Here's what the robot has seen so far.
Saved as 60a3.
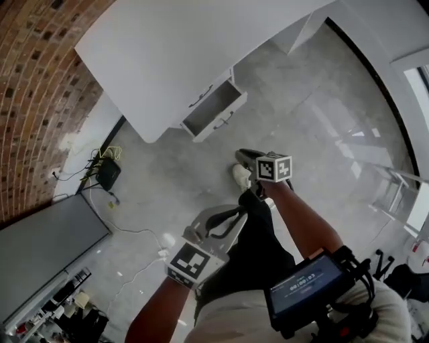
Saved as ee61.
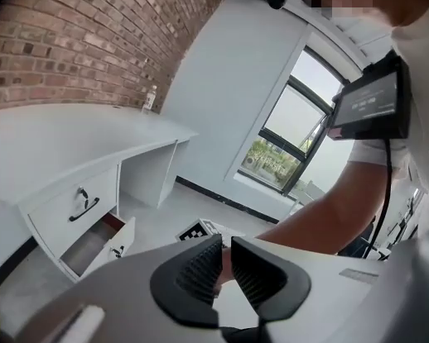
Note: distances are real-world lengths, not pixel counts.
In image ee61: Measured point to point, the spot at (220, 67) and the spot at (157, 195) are 147.0 cm apart.
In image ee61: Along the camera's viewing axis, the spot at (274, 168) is 176.4 cm out.
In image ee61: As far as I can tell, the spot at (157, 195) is 106.5 cm from the camera.
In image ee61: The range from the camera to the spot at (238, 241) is 9.2 cm.
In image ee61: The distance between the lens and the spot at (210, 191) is 166.8 cm.
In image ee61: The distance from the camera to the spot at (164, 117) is 112.1 cm.
